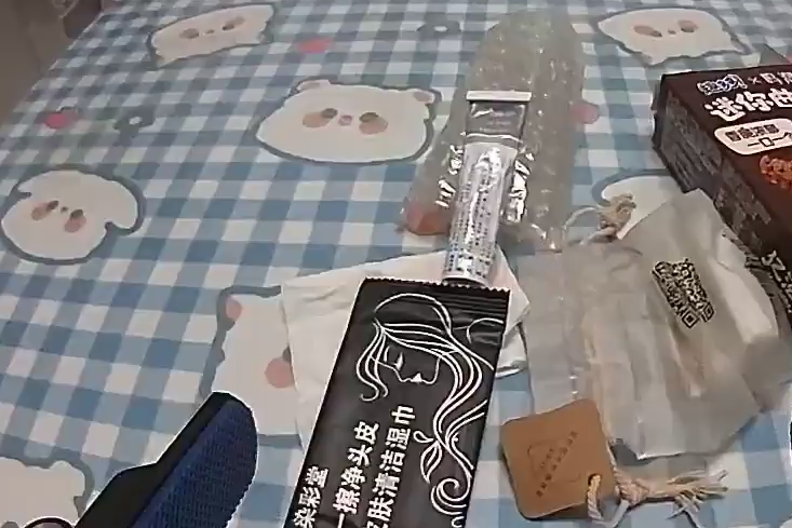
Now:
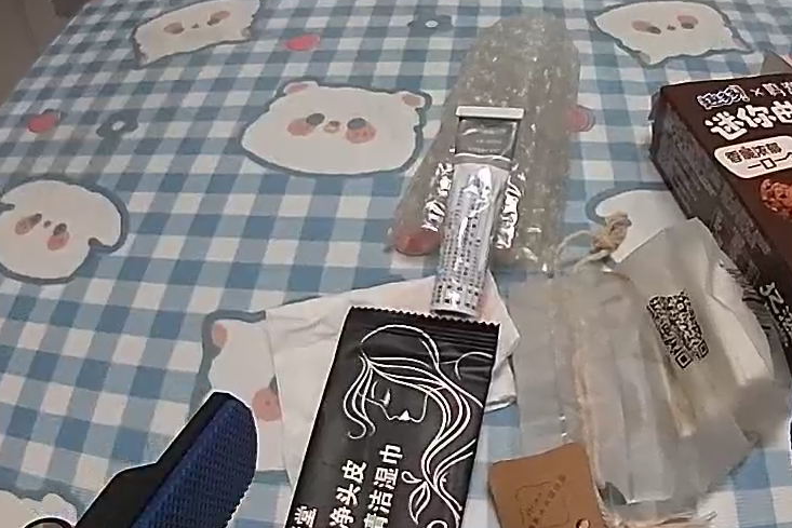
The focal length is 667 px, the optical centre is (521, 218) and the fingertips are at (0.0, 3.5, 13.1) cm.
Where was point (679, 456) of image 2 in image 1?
[688, 413]
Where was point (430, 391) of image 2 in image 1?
[442, 355]
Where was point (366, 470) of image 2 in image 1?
[378, 431]
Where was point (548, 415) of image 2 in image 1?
[558, 375]
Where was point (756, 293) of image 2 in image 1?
[759, 261]
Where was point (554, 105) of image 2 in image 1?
[560, 94]
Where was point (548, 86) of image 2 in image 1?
[554, 77]
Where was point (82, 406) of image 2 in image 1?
[95, 377]
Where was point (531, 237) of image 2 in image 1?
[539, 214]
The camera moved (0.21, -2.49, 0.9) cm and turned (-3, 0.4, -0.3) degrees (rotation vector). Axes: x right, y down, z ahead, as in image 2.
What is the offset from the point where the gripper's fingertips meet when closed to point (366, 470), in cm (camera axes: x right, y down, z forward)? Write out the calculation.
Same point in image 1: (378, 431)
Lens distortion: too large to triangulate
Depth: about 21.4 cm
Right of the camera: about -5.3 cm
Down from the camera: about 8.7 cm
Offset = (right, down, depth) - fingertips = (-5.3, 8.7, 21.4) - (0.0, 3.5, 13.1) = (-5.3, 5.2, 8.3) cm
Would the fingertips close on that exact spot? no
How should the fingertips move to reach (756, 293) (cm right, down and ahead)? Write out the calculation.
Same point in image 1: (759, 261)
Lens distortion: small
With the camera's turn undone = (759, 261) rotated by (3, -0.4, 0.3) degrees = (753, 227)
Shift in y = 227 - 293 = -66 px
Pixels from centre = 227 - 218 = 9 px
Depth = (focal length * move down - pixels from centre * move ahead) / shift = (667 * (-2.49) - 9 * 0.9) / (-66) = (-1660.83 - 8.1) / (-66) = -1668.93 / (-66) = 25.3 cm
Right of the camera: about 9.4 cm
Down from the camera: about 3.0 cm
Offset = (right, down, depth) - fingertips = (9.4, 3.0, 25.3) - (0.0, 3.5, 13.1) = (9.4, -0.5, 12.2) cm
Would the fingertips close on that exact spot? no
